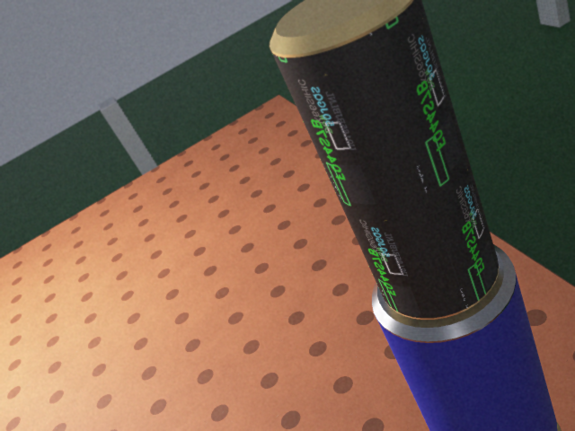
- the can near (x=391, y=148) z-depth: 20.5 cm.
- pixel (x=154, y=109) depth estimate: 374.9 cm.
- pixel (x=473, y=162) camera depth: 198.9 cm.
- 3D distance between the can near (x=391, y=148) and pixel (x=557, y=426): 21.7 cm.
